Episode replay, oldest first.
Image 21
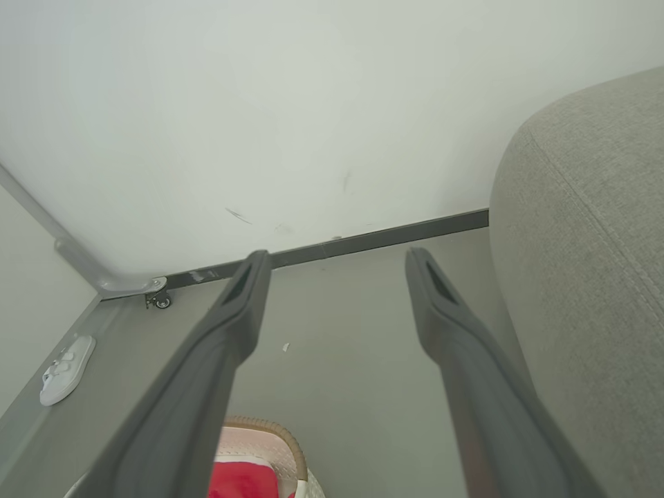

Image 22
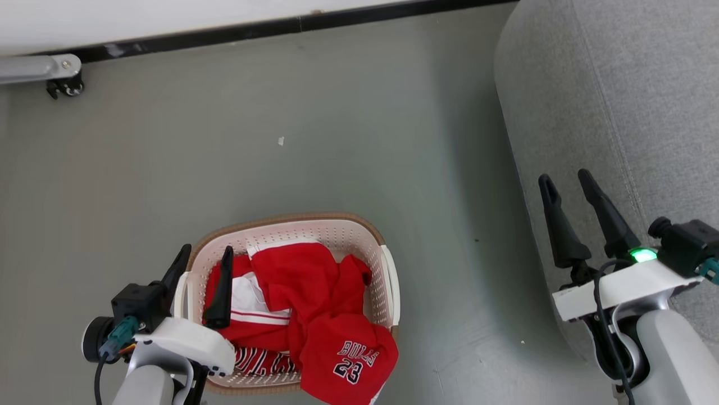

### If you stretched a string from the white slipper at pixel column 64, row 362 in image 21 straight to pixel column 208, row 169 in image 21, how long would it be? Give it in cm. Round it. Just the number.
58

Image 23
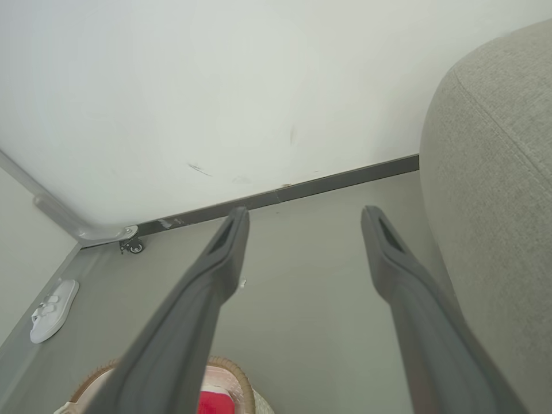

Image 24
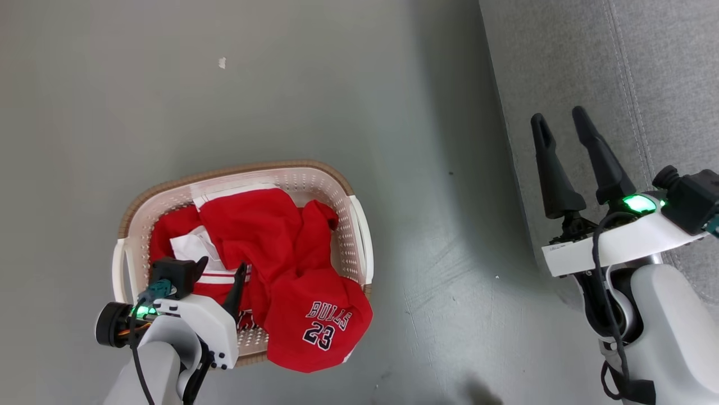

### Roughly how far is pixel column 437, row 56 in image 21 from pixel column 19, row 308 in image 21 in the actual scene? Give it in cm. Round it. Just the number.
96

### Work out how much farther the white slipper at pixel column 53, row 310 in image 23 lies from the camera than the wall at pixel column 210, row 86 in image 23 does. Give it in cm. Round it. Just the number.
21

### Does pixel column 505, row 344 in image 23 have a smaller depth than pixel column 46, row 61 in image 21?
Yes

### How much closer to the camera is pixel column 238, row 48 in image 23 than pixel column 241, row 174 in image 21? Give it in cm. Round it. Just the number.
18

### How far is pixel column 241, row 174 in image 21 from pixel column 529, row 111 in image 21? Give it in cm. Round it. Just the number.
52

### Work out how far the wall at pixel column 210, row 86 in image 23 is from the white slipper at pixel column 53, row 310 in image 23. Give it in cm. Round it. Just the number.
72

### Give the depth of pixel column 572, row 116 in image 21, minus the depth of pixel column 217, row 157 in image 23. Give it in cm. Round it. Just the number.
-38

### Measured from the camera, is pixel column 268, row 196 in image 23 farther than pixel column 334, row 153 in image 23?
Yes

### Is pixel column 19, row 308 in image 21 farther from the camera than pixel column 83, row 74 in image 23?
Yes

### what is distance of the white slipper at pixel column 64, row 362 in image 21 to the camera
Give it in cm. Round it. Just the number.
78

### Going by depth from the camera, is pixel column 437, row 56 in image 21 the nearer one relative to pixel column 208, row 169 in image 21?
Yes

